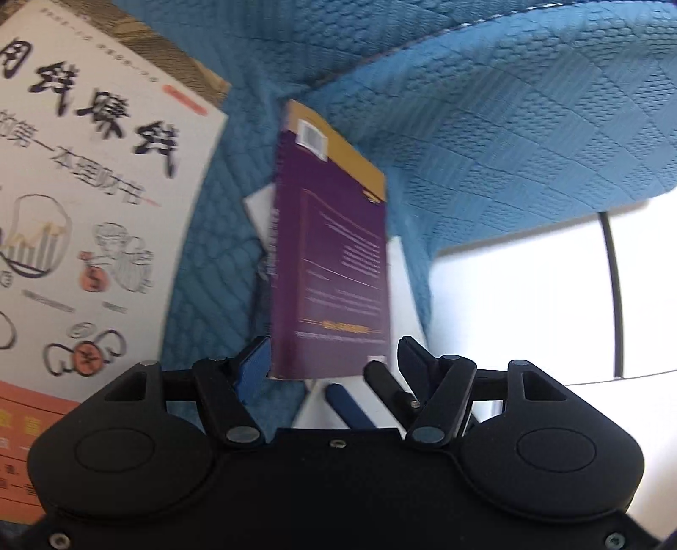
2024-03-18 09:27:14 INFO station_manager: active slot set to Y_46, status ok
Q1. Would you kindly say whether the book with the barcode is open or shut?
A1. It is shut.

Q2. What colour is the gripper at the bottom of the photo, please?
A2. Black

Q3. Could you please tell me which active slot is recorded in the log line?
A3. The active slot is recorded as Y_46.

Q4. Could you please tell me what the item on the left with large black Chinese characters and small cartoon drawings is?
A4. It is a book with Chinese writing on its cover.

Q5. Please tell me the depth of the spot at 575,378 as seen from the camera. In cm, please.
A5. 40.6

